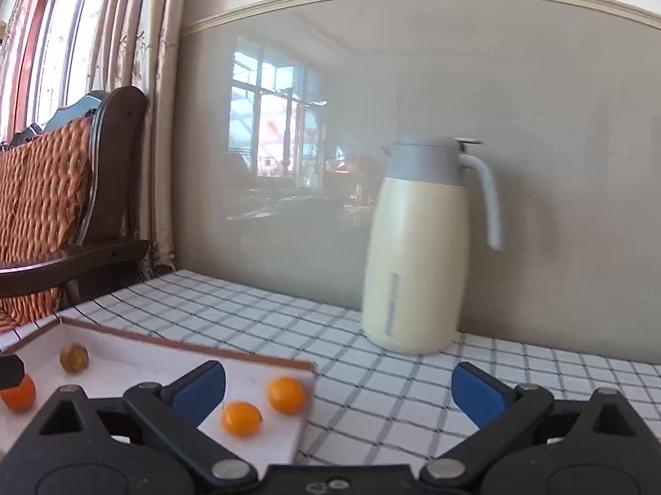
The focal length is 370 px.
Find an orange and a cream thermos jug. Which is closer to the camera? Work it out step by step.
Orange: pixel (287, 396), depth: about 32.0 cm
Cream thermos jug: pixel (420, 235), depth: about 42.0 cm
Compare the depths: 32.0 < 42.0
Closer: orange
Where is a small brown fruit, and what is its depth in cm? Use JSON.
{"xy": [75, 360], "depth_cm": 32.4}
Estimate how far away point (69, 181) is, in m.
0.61
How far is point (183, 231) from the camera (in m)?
0.77
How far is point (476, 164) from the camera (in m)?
0.39
